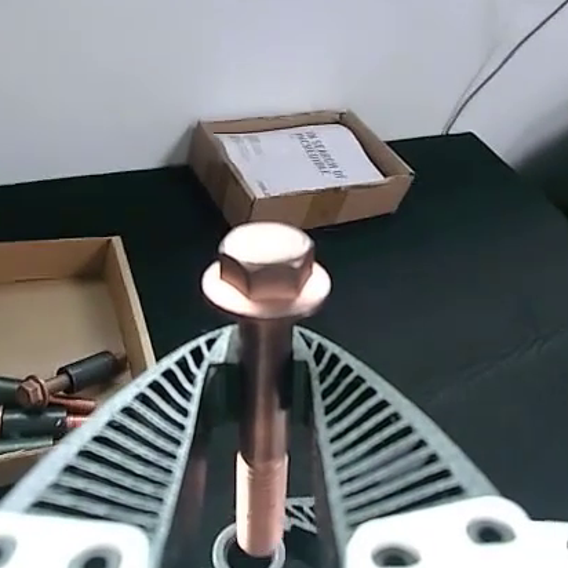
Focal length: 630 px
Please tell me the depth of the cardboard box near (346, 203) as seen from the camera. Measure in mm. Roughly 639 mm
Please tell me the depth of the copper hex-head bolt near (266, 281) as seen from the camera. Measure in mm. Roughly 108 mm
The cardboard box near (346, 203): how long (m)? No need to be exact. Roughly 0.22 m
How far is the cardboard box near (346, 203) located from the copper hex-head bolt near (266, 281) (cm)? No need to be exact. Roughly 54 cm
